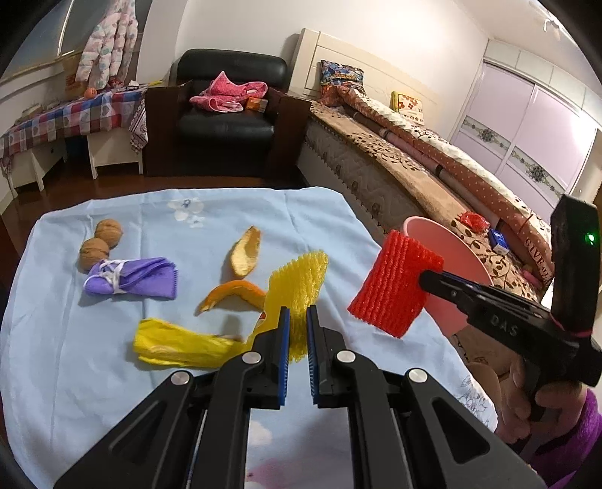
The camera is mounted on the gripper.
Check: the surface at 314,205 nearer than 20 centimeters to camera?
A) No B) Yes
A
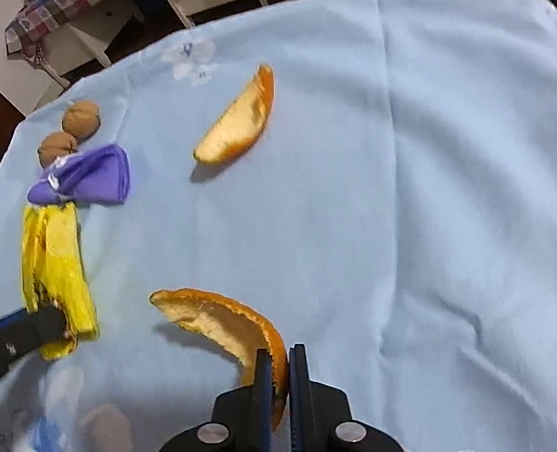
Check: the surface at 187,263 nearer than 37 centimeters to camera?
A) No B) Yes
B
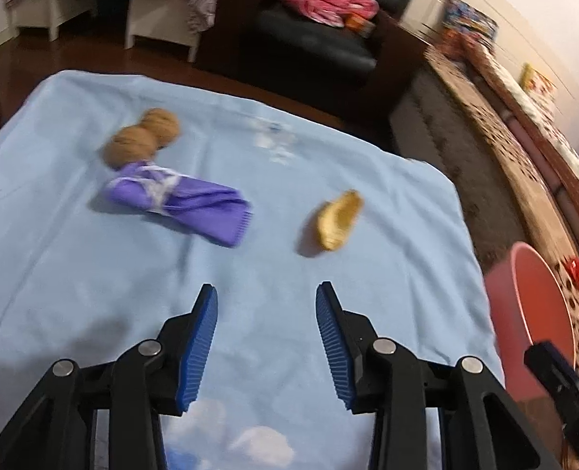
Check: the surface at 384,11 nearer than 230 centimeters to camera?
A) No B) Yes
B
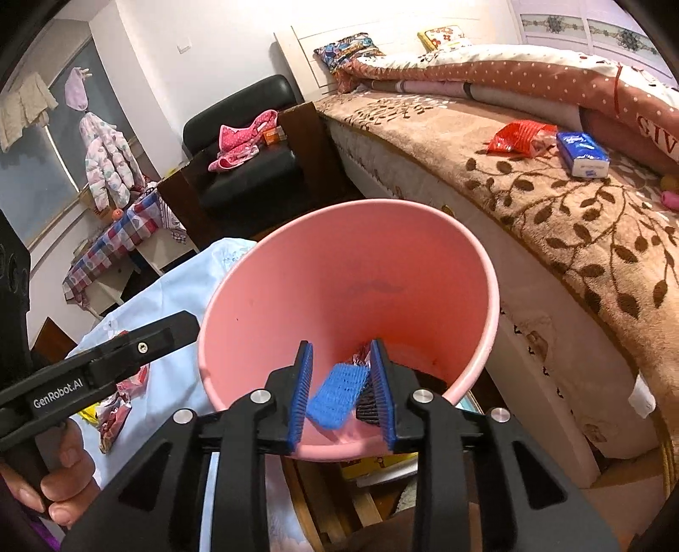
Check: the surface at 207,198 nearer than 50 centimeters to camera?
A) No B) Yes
A
